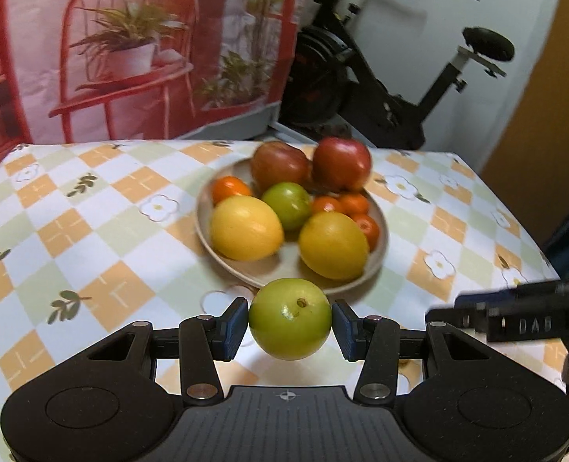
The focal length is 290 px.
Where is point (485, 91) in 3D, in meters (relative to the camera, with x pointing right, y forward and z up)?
(0.897, 0.977, 0.629)

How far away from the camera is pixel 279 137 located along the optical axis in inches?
54.07

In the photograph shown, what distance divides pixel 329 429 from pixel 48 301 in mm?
266

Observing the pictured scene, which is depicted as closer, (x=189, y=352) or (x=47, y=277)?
(x=189, y=352)

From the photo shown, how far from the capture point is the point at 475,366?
6.0cm

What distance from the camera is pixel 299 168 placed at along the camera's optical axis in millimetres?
298

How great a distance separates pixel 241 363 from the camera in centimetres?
20.2

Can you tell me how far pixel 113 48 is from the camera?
53.3cm

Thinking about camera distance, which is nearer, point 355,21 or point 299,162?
point 299,162

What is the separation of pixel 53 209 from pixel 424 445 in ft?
1.243

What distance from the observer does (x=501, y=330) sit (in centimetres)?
12.7

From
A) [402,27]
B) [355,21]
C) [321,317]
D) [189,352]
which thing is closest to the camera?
[189,352]

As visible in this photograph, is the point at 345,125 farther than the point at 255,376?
Yes

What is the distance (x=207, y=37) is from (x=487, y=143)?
1.255 m

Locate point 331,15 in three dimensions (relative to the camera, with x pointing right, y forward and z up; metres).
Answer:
(0.190, 0.971, 0.900)

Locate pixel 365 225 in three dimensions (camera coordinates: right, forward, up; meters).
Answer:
(0.079, 0.282, 0.006)

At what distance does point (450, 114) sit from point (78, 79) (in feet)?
4.714

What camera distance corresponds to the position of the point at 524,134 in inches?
22.36

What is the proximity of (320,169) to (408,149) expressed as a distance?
99.1 cm

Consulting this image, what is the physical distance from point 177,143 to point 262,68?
0.805m

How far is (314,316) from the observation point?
0.460ft

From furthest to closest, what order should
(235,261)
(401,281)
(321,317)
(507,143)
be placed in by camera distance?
1. (507,143)
2. (401,281)
3. (235,261)
4. (321,317)

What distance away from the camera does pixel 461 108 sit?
1.096 m
